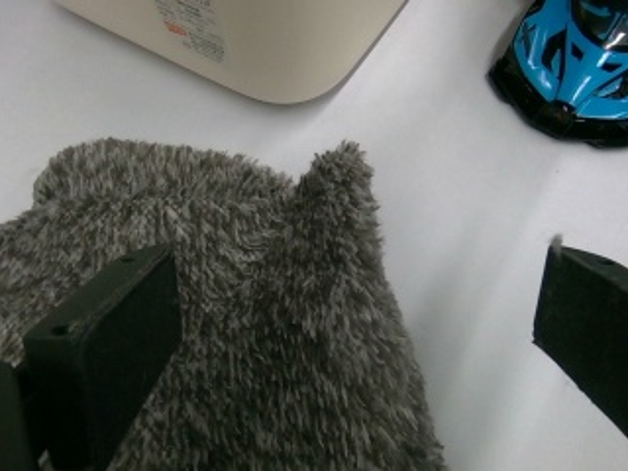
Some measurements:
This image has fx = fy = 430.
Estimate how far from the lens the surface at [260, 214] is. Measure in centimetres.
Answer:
14.0 centimetres
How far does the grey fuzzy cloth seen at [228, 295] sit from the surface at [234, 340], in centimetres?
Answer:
1.5 centimetres
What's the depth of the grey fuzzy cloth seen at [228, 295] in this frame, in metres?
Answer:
0.125 metres
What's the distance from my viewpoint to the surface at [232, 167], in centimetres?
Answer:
14.7 centimetres
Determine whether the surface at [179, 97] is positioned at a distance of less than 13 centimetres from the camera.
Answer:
no
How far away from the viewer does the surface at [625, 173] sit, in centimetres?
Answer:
17.1 centimetres
